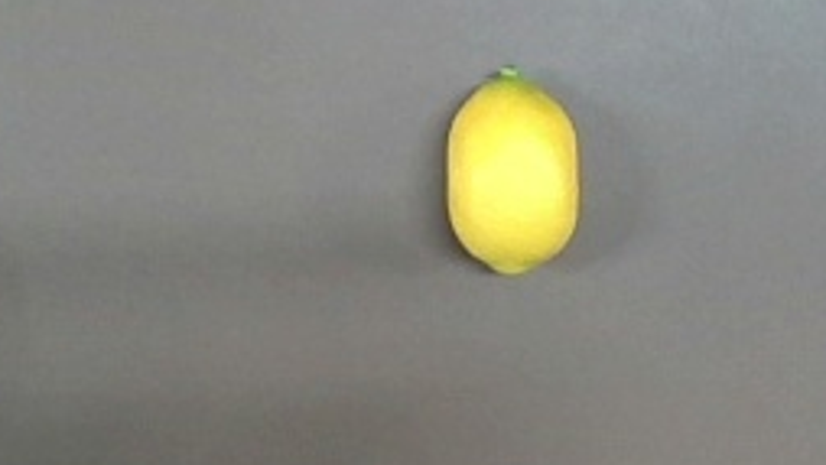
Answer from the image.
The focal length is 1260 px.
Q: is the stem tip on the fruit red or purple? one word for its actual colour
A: Green
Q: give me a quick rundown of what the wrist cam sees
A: A single yellow lemon with a green tip is lying on a plain grey surface. It sits right of center in the upper part of the view, with soft shadows around it. Nothing else is on the surface.
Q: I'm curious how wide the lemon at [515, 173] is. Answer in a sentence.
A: For the lemon at [515, 173], the width is 61 millimeters.
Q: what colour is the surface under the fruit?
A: The surface is grey.
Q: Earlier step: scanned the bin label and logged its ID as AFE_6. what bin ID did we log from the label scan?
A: AFE_6
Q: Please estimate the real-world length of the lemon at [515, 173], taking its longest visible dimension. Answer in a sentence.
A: A ruler laid along the lemon at [515, 173] would read about 92 millimeters.
